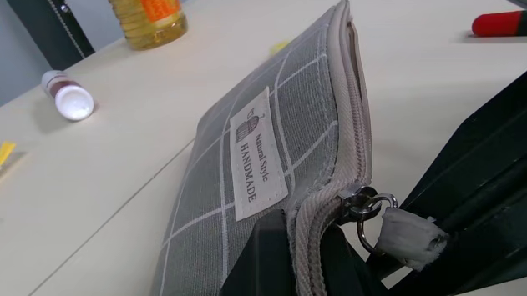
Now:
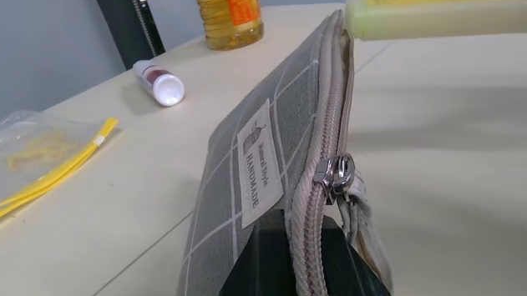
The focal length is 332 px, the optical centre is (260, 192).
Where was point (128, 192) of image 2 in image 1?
[19, 229]
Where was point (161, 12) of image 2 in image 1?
[84, 12]
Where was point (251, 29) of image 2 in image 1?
[173, 23]
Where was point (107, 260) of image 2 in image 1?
out of view
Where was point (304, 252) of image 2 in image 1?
on the gripper
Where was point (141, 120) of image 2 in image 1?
[48, 139]
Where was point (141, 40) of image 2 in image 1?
[67, 44]
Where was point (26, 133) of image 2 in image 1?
out of view
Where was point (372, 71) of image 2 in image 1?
hidden
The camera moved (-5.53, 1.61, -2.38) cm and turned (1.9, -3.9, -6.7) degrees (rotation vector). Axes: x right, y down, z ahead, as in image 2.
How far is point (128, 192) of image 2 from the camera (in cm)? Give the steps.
Match in image 1: (19, 229)
Lens distortion: small
With the camera's turn undone = (19, 229) rotated by (-1.9, 3.9, 6.7) degrees = (48, 212)
Parallax in x = 48 - 128 = -80 px
Pixels from centre = 48 - 260 = -212 px
Depth = (focal length × move right - pixels from centre × move ahead) / parallax = (332 × (-5.53) - (-212) × (-2.38)) / (-80) = (-1835.96 - 504.56) / (-80) = -2340.52 / (-80) = 29.3 cm
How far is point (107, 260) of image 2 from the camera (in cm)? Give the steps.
Match in image 1: out of view, so can't triangulate
Estimated depth ≈ 22.6 cm
